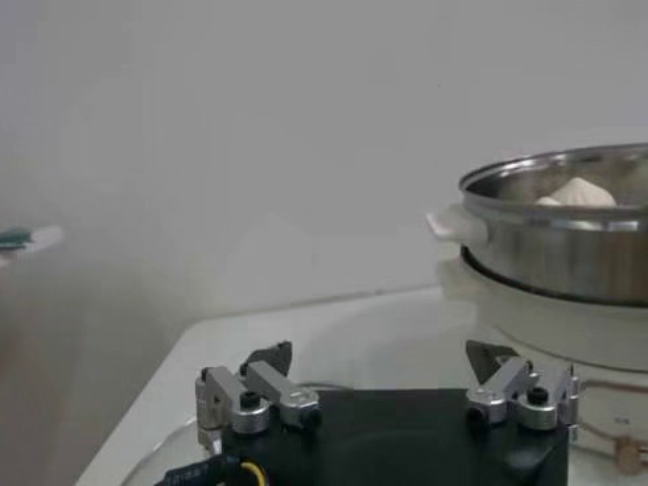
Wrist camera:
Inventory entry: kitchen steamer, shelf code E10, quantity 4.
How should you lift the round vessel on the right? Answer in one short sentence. Grip it by its side handles and keep it level, as it may be hot.
Distance of the spot at (x=561, y=34) from the lens? I need it in millimetres. Roughly is fine. Digits only. 613
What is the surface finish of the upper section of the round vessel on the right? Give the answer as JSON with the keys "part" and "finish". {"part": "upper section", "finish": "smooth and shiny"}
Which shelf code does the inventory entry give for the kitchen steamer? Shelf code E10
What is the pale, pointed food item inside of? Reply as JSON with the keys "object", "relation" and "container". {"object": "pale pointed food item", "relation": "in", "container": "round metal pot"}
Quick one: depth of the spot at (x=346, y=295)? I need it in millimetres. Roughly is fine. Digits only. 751
